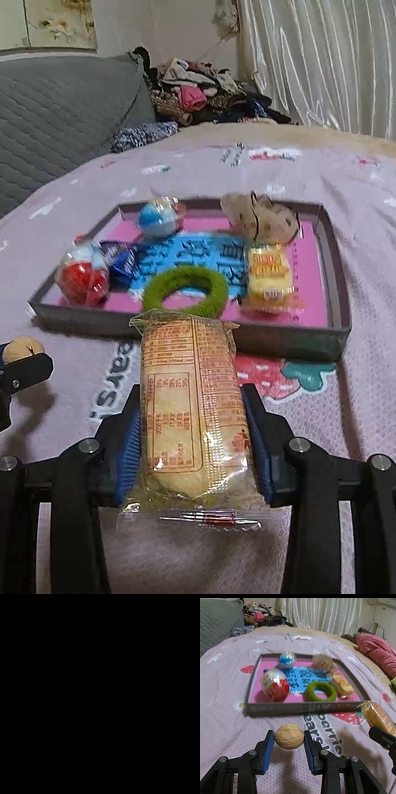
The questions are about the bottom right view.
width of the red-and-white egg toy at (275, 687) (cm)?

4.9 cm

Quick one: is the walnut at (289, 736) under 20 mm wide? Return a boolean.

false

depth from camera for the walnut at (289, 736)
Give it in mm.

103 mm

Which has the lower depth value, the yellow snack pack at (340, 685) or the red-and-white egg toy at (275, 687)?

the red-and-white egg toy

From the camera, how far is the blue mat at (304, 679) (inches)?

10.9 in

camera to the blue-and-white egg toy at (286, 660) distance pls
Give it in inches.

10.7 in

